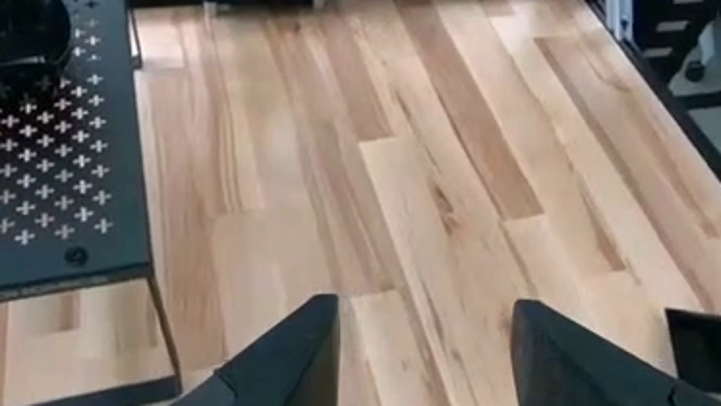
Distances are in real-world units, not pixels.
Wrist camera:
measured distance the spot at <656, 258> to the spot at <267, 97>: 35.3 centimetres
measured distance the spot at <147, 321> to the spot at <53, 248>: 16.0 centimetres
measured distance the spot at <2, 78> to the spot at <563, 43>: 53.4 centimetres
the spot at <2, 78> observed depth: 29.7 centimetres
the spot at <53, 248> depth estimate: 26.8 centimetres
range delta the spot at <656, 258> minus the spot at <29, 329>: 8.9 centimetres
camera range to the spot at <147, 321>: 41.6 centimetres
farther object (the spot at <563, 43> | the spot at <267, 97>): the spot at <563, 43>
